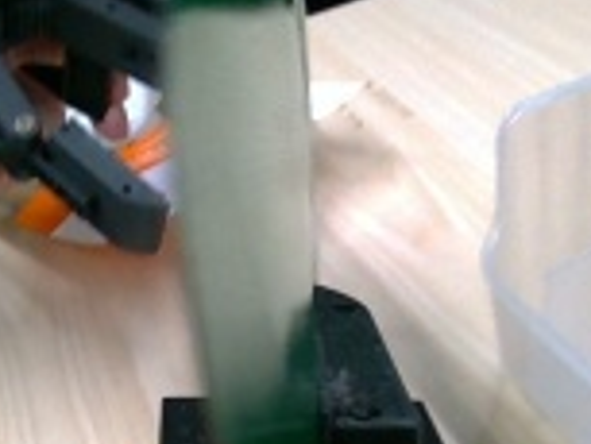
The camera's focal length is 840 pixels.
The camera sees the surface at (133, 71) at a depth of 26.9 centimetres.
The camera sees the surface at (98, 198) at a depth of 22.0 centimetres.
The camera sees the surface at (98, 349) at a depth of 34.2 centimetres.
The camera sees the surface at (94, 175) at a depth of 22.0 centimetres.
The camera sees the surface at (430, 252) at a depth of 36.5 centimetres.
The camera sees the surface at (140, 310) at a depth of 35.9 centimetres.
